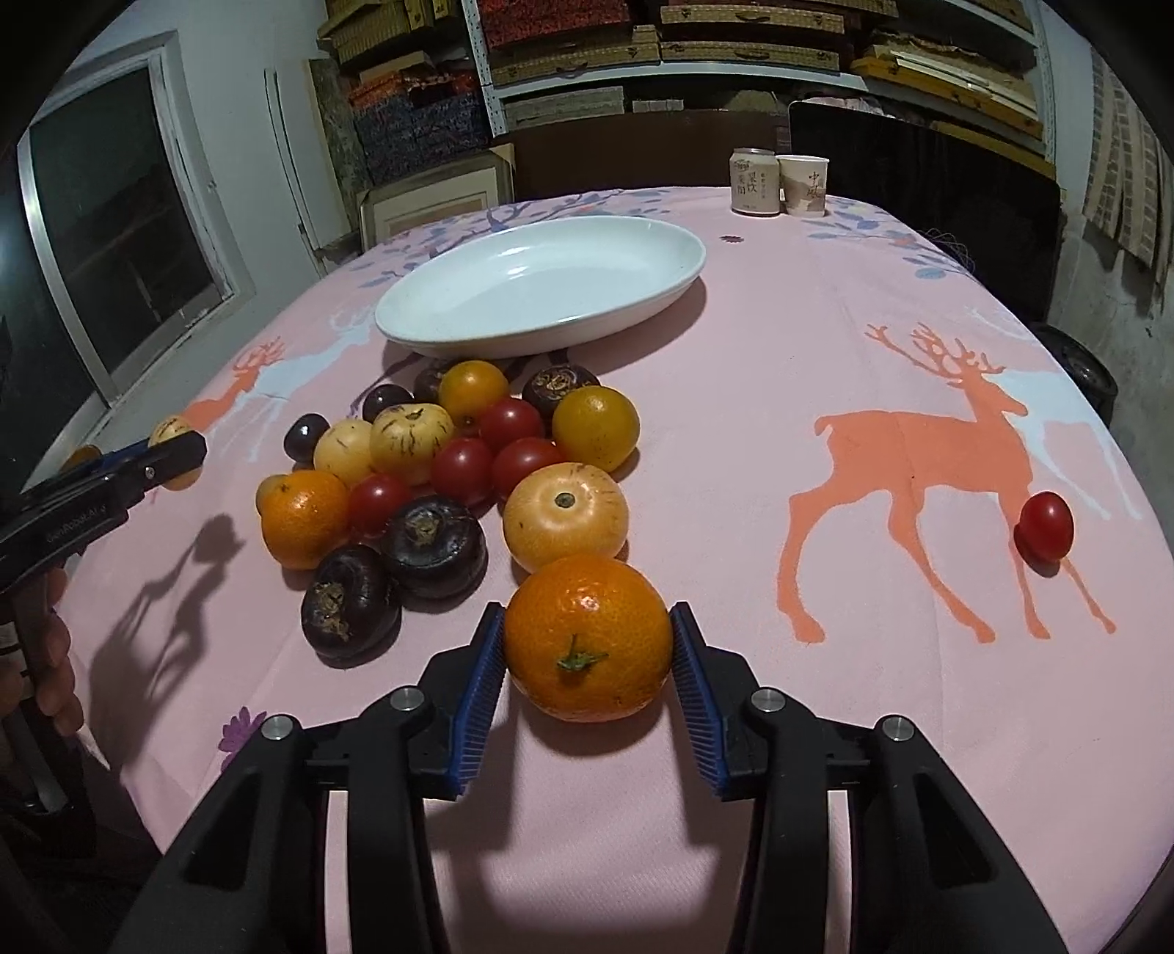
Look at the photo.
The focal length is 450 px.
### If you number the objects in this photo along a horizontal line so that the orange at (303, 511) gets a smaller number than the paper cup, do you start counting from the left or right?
Left

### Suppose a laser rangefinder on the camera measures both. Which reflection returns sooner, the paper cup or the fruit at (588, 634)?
The fruit

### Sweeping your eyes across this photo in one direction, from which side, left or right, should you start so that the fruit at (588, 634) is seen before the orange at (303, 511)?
Right

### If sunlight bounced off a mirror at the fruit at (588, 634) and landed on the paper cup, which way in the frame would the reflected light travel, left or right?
Right

